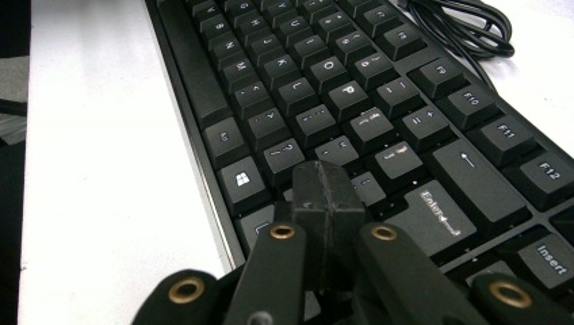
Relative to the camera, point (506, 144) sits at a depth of 4.2 inches.
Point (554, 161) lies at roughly 4.0 inches from the camera.
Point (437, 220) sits 3.9 inches from the camera.
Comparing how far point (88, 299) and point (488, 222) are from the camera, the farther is point (88, 299).
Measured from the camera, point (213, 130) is 5.3 inches away.
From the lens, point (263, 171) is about 5.0 inches away.
